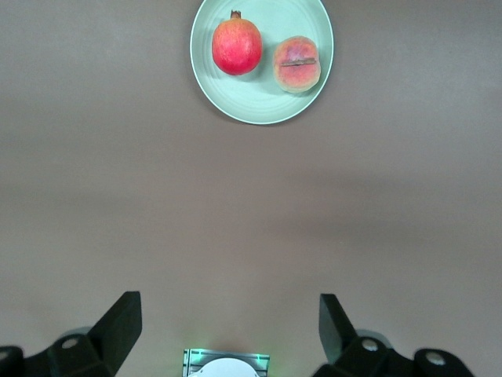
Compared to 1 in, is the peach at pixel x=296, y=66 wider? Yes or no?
Yes
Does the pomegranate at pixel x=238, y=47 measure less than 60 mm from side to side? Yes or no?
No
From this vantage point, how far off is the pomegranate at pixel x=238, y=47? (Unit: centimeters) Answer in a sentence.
The z-distance from the camera to the pomegranate at pixel x=238, y=47 is 43.4 cm.
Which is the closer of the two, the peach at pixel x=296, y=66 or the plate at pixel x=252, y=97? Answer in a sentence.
Looking at the peach at pixel x=296, y=66 and the plate at pixel x=252, y=97, the camera sits closer to the peach.
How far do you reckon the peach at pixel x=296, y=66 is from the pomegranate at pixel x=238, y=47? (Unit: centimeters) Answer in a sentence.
The vector from the peach at pixel x=296, y=66 to the pomegranate at pixel x=238, y=47 has a length of 9.0 cm.
